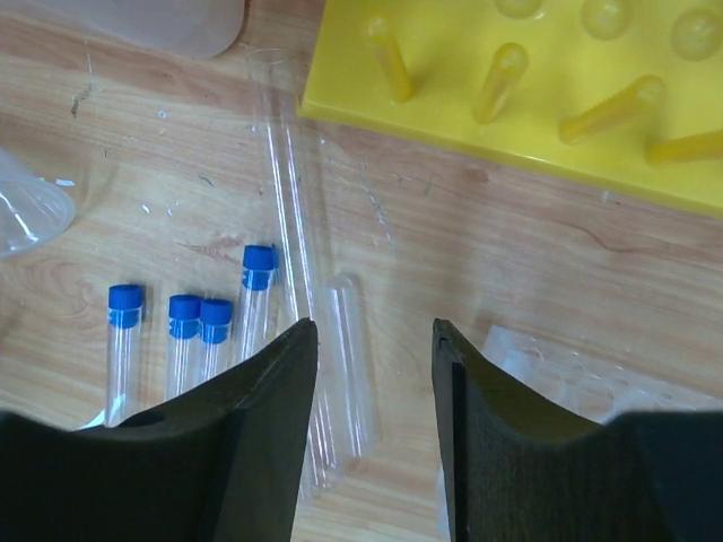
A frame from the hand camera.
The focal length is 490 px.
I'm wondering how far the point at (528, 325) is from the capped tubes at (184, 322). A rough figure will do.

14 centimetres

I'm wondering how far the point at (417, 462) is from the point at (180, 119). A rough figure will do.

18 centimetres

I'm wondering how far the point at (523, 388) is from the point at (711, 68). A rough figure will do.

15 centimetres

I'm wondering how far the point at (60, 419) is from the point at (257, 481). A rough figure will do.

20 centimetres

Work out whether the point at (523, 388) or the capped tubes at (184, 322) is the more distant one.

The capped tubes at (184, 322)

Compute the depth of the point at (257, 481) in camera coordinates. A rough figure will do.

8 centimetres

